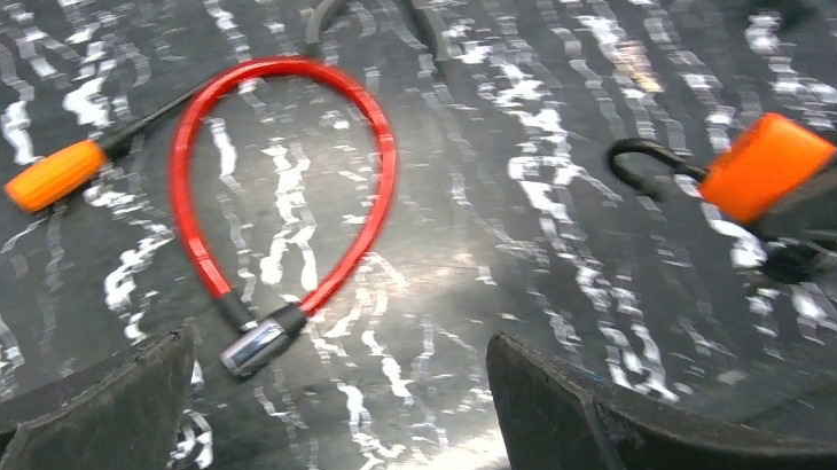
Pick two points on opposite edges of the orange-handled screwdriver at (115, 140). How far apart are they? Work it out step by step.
Real size ≈ 15.1 cm
Edge pixels: (14, 201), (195, 93)
Size in pixels = √((195 - 14)² + (201 - 93)²) = 211 px
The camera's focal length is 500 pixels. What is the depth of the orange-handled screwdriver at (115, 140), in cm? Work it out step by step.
Distance from the camera = focal length × real size / size in pixels = 500 × 15.1 / 211 = 35.8 cm
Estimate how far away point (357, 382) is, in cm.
34.5
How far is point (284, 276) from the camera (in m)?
0.358
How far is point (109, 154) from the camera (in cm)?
35.6
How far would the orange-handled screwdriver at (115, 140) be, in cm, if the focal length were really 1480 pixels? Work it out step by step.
Distance from the camera = focal length × real size / size in pixels = 1480 × 15.1 / 211 = 105.9 cm
